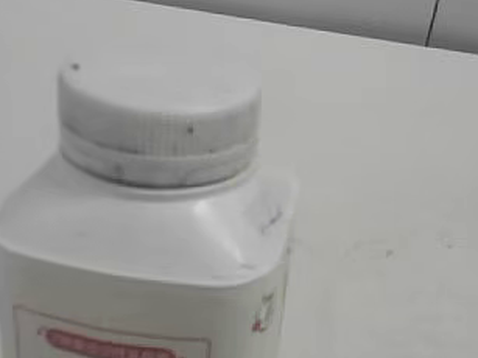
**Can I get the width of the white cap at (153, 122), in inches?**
1.5

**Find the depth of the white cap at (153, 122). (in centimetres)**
14.0

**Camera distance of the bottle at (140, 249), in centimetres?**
14.4

